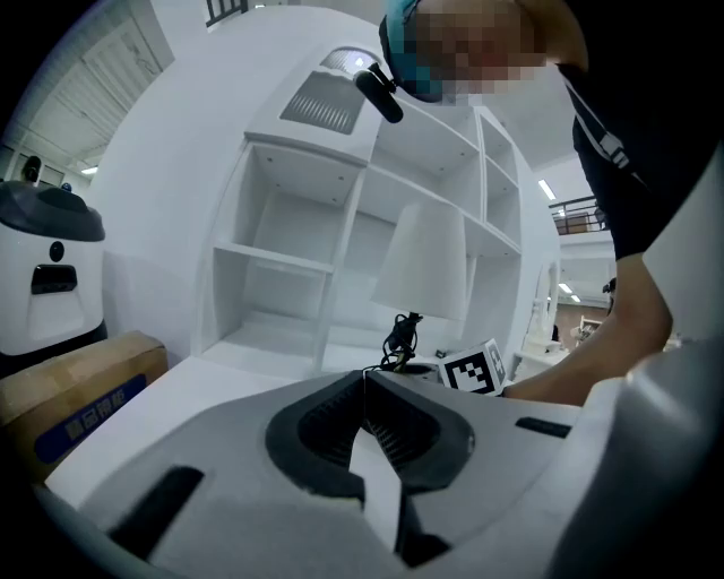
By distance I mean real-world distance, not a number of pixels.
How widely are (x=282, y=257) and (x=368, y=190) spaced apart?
0.300 m

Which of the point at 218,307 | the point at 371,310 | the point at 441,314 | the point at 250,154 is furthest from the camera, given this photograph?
the point at 371,310

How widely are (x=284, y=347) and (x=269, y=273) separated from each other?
0.243 m

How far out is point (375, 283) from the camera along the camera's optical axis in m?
0.623

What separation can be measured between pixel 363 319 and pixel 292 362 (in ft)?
0.983

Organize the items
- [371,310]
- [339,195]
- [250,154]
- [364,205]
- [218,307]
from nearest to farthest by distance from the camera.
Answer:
[250,154] < [218,307] < [339,195] < [364,205] < [371,310]

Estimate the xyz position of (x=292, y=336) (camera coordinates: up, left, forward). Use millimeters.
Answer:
(-161, 231, 528)

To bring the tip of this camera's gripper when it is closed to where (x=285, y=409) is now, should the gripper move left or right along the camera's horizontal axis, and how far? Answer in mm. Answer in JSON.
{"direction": "left", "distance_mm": 38}

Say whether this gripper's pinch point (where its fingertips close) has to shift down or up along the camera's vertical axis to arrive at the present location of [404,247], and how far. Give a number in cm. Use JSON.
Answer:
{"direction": "up", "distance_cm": 11.0}

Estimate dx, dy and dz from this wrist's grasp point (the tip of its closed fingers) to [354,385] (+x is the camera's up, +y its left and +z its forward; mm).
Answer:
(-1, 12, -23)

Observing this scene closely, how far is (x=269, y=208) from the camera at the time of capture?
1.627 ft

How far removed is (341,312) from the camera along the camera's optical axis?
23.36 inches

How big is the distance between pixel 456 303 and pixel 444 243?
3.29 inches

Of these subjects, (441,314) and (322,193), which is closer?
(441,314)

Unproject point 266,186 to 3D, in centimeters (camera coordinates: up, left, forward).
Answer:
(31.3, 29.4, 43.8)

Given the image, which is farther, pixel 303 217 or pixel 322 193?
pixel 303 217

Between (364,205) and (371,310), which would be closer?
(364,205)

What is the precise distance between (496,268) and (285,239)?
86.8cm

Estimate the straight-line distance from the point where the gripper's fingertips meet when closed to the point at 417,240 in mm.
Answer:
178

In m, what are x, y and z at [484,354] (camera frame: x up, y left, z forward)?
(-0.079, -0.144, 0.169)

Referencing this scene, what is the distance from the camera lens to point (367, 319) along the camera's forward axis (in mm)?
621

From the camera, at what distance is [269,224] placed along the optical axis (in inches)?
19.75

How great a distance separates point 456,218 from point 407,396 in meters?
0.249

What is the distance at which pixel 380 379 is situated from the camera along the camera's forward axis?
8.9cm

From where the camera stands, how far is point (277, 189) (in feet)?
1.585

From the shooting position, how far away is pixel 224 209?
0.279 metres

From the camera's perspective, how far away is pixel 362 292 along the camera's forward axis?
61.2cm
